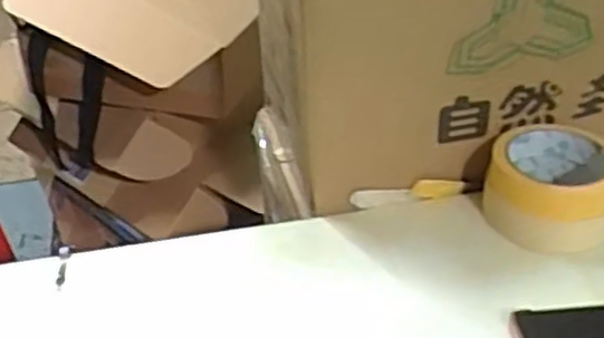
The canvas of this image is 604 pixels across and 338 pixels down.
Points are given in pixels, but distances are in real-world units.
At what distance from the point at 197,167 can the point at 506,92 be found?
40.9cm

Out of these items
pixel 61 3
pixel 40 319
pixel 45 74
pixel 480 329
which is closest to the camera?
pixel 480 329

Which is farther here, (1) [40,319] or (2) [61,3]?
(2) [61,3]

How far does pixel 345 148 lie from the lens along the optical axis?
610 millimetres

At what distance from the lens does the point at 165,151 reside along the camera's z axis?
91.5 cm

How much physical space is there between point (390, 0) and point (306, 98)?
0.521 feet

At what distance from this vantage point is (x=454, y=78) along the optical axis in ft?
1.944

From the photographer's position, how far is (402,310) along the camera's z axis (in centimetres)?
58.0

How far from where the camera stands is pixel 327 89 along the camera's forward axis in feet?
1.887

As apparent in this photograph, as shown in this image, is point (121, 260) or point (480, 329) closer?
point (480, 329)

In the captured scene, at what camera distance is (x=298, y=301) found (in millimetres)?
616

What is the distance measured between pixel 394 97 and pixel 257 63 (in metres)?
0.253

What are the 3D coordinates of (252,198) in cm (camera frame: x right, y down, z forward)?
(-5.6, 3.3, 88.6)

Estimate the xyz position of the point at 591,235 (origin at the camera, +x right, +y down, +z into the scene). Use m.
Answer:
(0.211, 0.049, 0.580)

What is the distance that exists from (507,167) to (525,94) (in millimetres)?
66

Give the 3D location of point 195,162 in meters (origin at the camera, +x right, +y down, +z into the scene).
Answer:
(-0.123, -0.008, 0.906)

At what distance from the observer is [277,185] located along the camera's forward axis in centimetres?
74.9

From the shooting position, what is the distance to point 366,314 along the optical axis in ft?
1.949

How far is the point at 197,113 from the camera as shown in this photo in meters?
0.883

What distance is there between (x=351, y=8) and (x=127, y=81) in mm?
301

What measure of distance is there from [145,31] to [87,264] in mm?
282

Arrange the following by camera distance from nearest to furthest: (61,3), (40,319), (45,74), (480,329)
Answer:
(480,329) → (40,319) → (61,3) → (45,74)

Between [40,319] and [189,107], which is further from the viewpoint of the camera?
[189,107]
